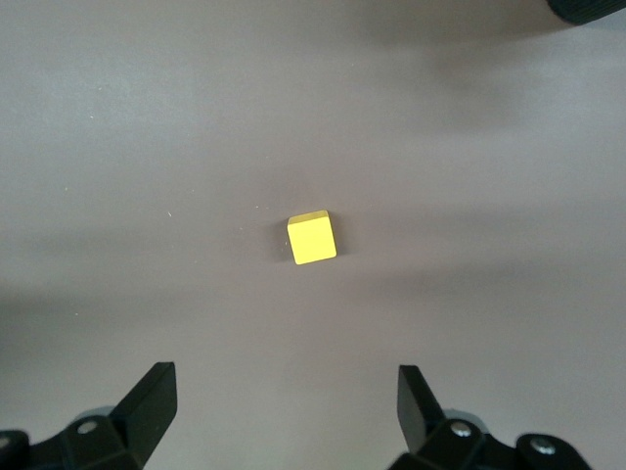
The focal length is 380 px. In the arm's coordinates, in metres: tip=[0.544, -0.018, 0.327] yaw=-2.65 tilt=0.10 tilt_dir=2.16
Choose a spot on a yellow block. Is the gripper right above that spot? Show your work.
Yellow block: pixel (309, 229)
Where the gripper would land: (301, 237)
Error right in the image ≈ 0.010 m
Error up in the image ≈ 0.008 m
Image right, in the arm's axes = (cos(yaw), sin(yaw)) = (cos(-2.65), sin(-2.65)) = (-0.882, -0.472)
Image up, in the arm's axes = (-sin(yaw), cos(yaw)) = (0.472, -0.882)
Move = error right · image right + error up · image up = 0.010 · (-0.882, -0.472) + 0.008 · (0.472, -0.882) = (-0.005, -0.012) m
New position = tip + move = (0.544, -0.018) + (-0.005, -0.012) = (0.539, -0.030) m
Distance to move = √((-0.005)² + (-0.012)²) = 0.013 m
Lined up (within 0.02 m)? 0.013 < 0.02, so yes
